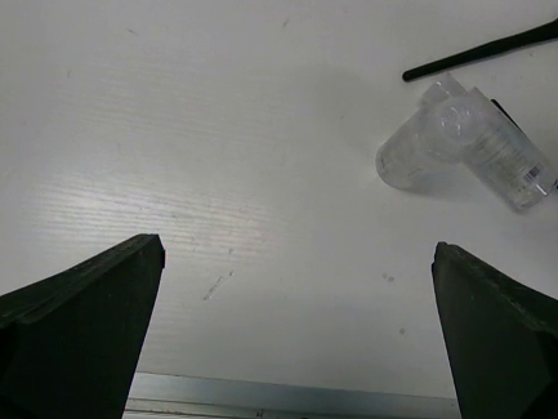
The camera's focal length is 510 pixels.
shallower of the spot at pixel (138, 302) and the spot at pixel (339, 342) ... The spot at pixel (138, 302).
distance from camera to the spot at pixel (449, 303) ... 13 centimeters.
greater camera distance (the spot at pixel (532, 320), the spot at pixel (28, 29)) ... The spot at pixel (28, 29).
